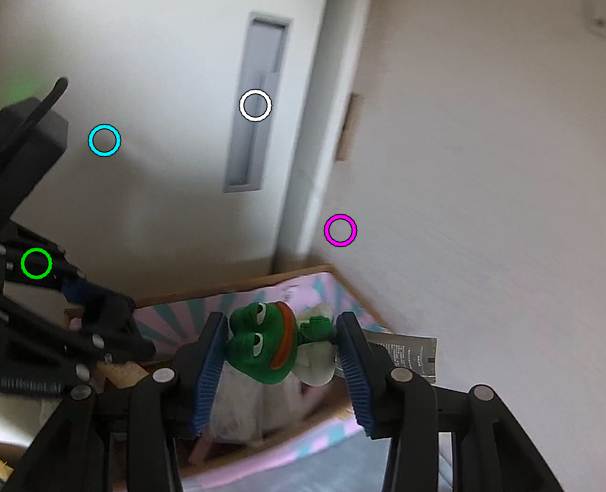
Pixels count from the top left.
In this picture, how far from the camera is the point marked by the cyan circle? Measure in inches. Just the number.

9.0

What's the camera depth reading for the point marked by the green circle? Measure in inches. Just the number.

4.3

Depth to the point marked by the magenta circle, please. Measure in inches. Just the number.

14.4

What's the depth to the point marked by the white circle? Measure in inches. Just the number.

11.7

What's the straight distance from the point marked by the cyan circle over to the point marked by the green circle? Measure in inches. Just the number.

6.9

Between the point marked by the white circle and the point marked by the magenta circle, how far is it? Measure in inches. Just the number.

7.3

